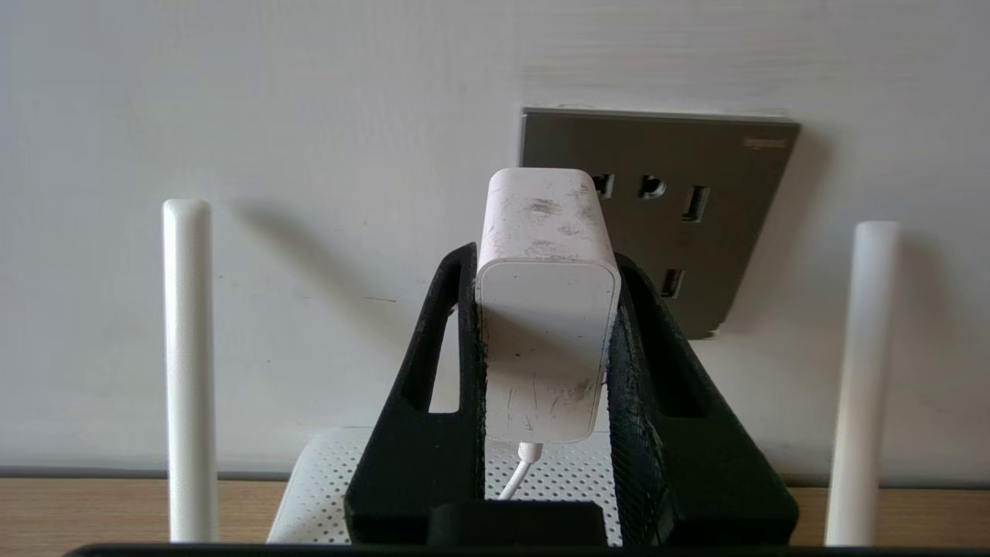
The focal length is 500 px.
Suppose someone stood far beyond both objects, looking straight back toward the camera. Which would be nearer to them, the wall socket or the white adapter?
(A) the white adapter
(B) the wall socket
B
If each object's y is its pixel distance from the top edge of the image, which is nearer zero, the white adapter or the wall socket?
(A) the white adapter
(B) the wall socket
B
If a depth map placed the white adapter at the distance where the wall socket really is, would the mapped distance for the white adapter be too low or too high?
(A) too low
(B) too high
B
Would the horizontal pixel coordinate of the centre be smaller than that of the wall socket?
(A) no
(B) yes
B
